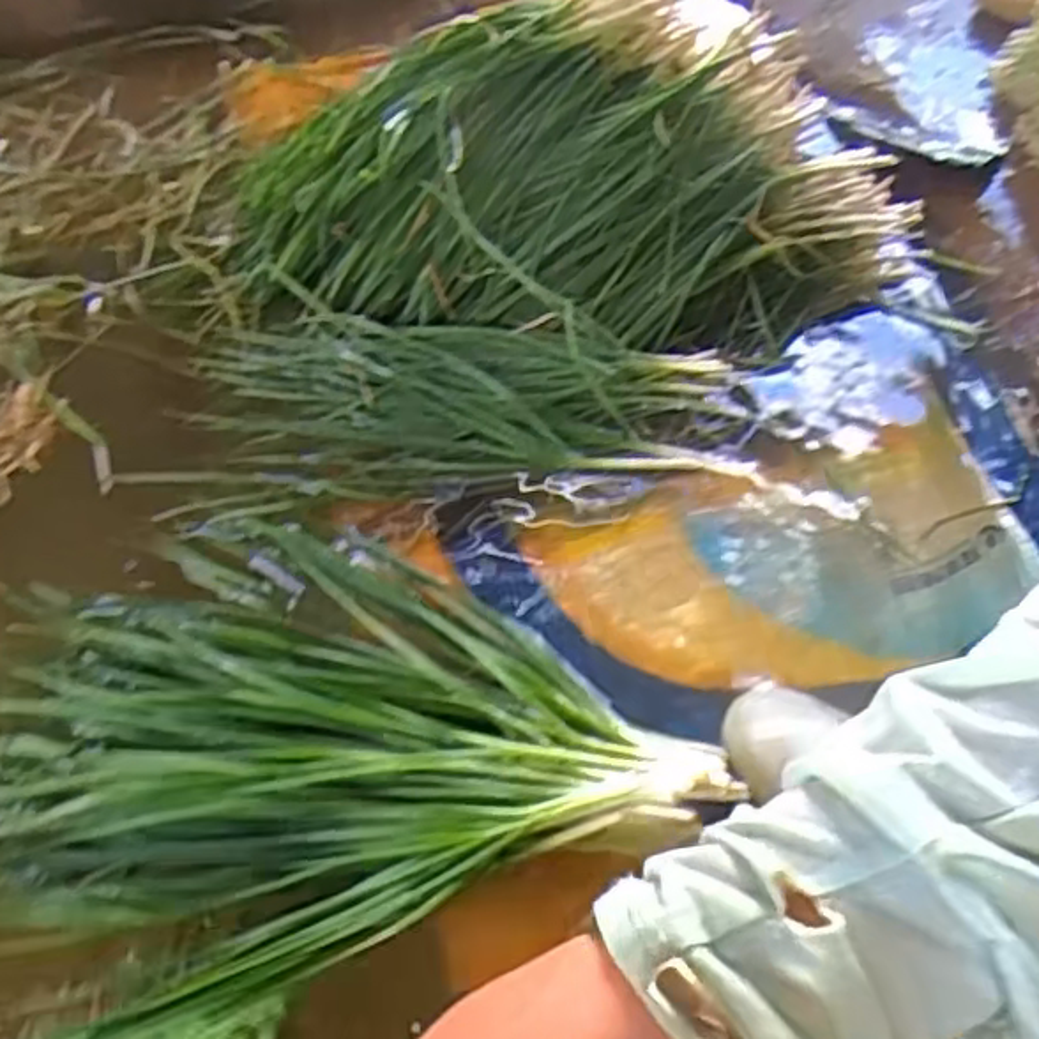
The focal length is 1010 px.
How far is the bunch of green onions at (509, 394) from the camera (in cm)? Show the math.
Edge pixels: (207, 415), (752, 415)
True size ≈ 38.9 cm
Size in the image = 752 − 207 = 545 px
Depth = focal length × true size ÷ size in the image = 1010 × 38.9 ÷ 545 = 72.1 cm
